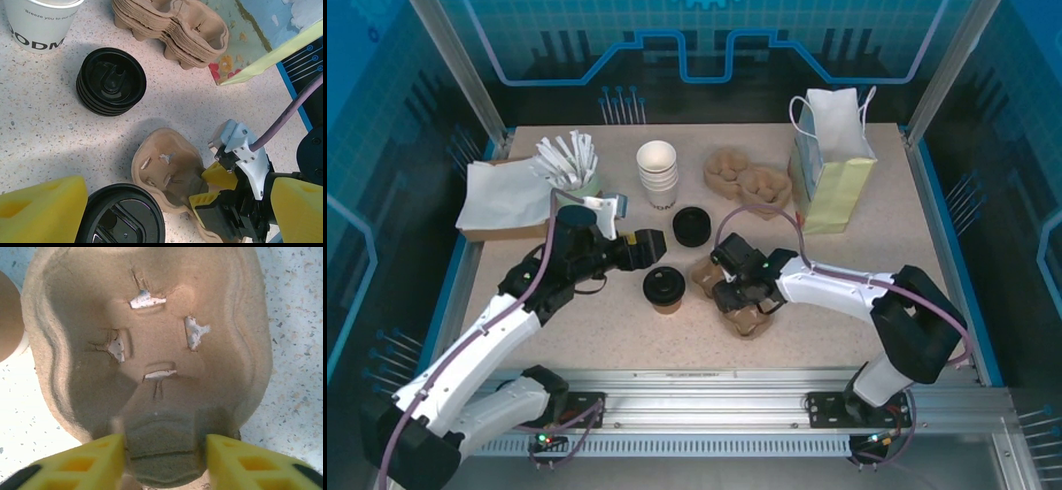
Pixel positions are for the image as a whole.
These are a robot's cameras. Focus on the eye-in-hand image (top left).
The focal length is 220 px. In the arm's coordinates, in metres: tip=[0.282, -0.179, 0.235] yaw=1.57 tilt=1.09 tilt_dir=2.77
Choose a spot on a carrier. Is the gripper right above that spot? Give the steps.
Carrier: pixel (161, 167)
Going straight down, the gripper lands at: (97, 206)
Offset right in the image ≈ 0.117 m
Offset up in the image ≈ 0.069 m
Image right, in the arm's axes = (cos(yaw), sin(yaw)) = (cos(1.57), sin(1.57)) = (0.001, 1.000)
Image up, in the arm's axes = (-sin(yaw), cos(yaw)) = (-1.000, 0.001)
Move = offset right × image right + offset up × image up = 0.117 × (0.001, 1.000) + 0.069 × (-1.000, 0.001) = (-0.069, 0.117) m
New position = tip + move = (0.282, -0.179) + (-0.069, 0.117) = (0.213, -0.062) m
Length of the move = √((-0.069)² + 0.117²) = 0.136 m
Lined up (within 0.02 m)? 0.136 ≥ 0.02, so no
